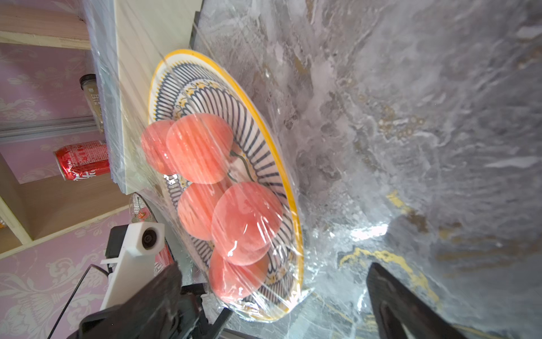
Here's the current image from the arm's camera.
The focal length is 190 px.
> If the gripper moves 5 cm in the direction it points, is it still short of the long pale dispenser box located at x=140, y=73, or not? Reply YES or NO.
YES
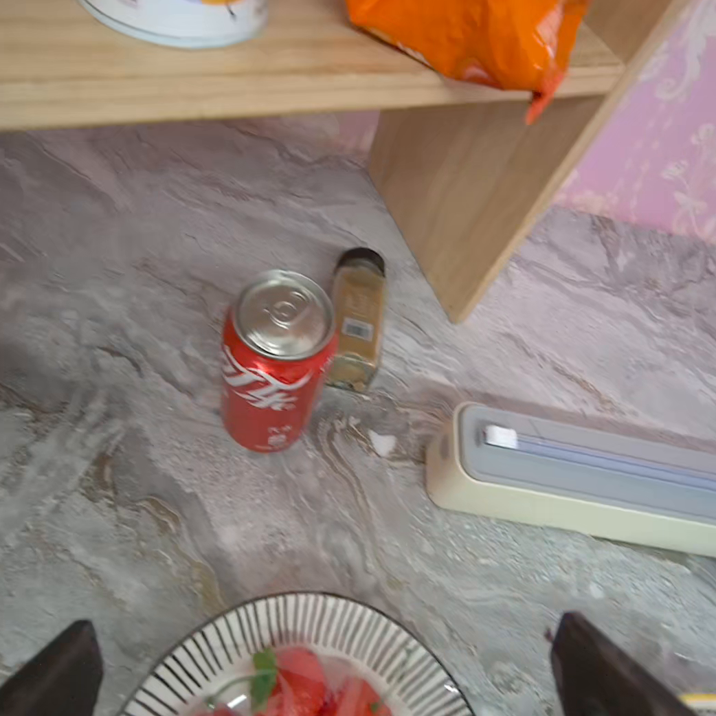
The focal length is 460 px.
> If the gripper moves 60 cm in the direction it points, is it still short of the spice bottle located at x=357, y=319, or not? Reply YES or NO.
NO
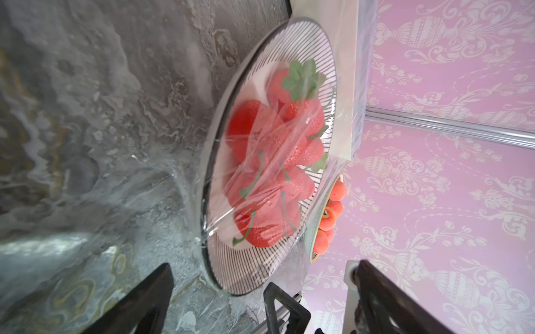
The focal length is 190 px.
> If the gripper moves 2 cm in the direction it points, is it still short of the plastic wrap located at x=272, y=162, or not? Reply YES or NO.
YES
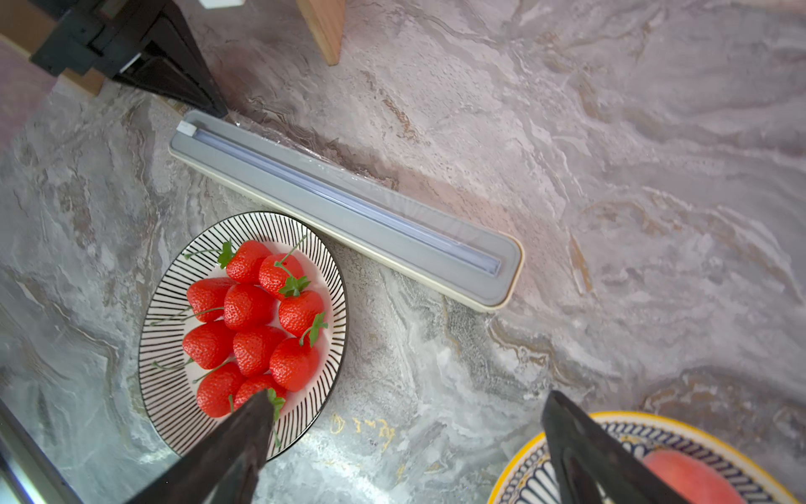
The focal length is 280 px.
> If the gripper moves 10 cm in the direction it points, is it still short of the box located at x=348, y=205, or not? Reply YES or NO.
YES
